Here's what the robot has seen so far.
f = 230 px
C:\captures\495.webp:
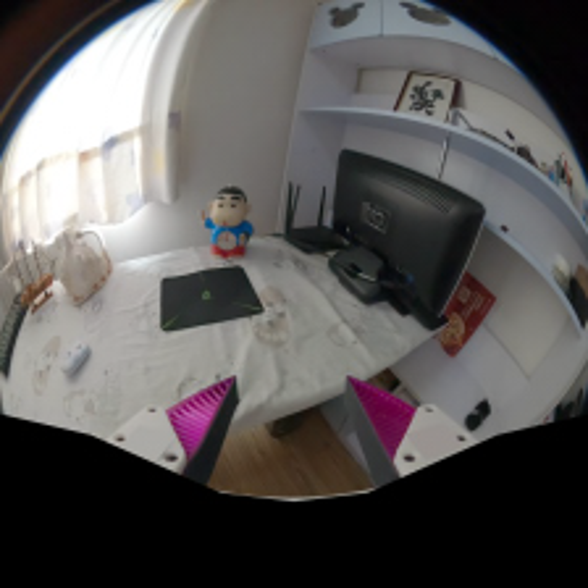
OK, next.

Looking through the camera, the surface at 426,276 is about 52 cm away.
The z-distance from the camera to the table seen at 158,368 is 37 cm.
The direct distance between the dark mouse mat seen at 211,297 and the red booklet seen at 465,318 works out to 86 cm.
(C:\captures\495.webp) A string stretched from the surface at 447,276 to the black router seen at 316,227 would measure 60 cm.
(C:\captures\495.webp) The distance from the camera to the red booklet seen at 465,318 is 68 cm.
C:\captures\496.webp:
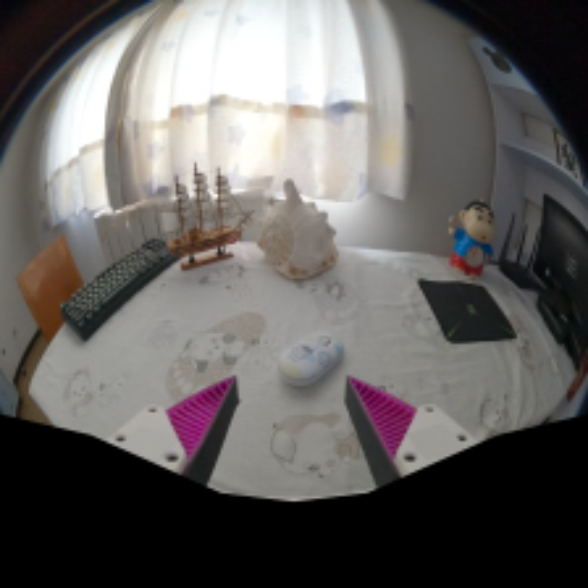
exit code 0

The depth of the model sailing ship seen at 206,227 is 49 cm.
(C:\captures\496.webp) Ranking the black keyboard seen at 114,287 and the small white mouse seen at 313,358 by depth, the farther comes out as the black keyboard.
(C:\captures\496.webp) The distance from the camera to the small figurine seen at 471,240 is 48 cm.
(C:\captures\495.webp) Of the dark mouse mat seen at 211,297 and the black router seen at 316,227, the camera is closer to the dark mouse mat.
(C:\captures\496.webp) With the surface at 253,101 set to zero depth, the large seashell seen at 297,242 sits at -10 cm.
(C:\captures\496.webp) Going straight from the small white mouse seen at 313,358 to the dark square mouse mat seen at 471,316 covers 38 cm.
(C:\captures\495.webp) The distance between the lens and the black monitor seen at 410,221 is 50 cm.
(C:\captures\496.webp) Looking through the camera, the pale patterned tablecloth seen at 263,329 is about 36 cm away.
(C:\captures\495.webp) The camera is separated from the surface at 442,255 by 45 cm.
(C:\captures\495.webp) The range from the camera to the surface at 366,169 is 58 cm.
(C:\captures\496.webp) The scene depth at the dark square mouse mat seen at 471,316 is 39 cm.
